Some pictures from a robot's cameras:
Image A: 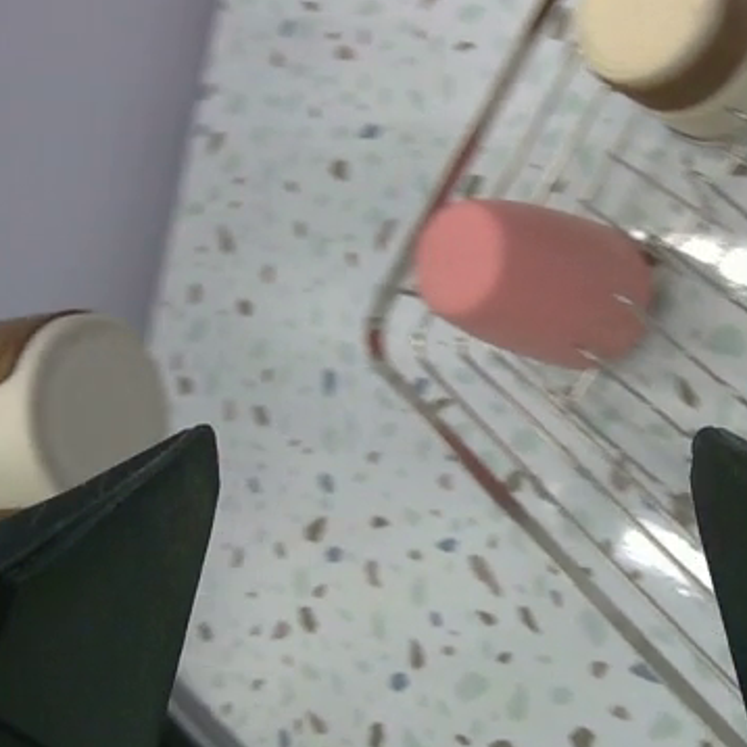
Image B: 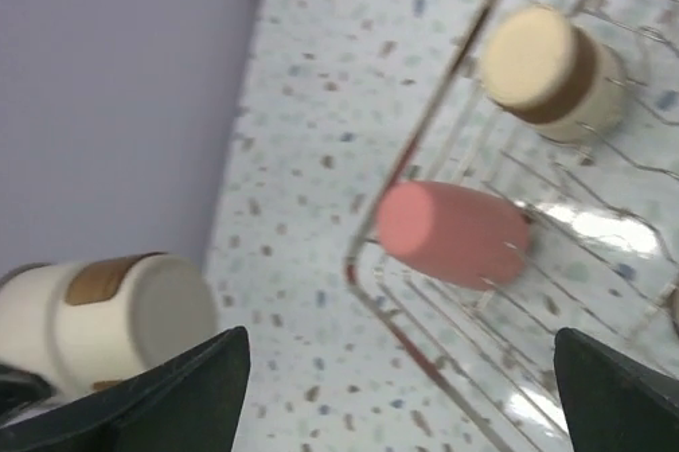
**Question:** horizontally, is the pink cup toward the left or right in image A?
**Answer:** Right

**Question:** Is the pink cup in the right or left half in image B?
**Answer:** Right

